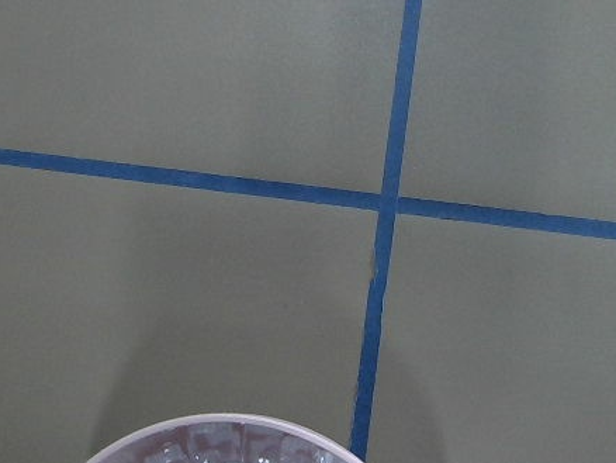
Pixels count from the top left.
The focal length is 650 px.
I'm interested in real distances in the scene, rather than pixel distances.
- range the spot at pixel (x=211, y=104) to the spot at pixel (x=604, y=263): 249 millimeters
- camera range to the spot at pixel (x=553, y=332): 376 millimeters
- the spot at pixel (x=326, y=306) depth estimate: 385 millimeters
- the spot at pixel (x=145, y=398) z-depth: 390 millimeters
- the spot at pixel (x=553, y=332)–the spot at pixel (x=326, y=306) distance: 129 millimeters
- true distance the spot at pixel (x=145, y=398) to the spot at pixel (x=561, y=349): 243 millimeters
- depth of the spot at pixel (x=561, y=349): 375 millimeters
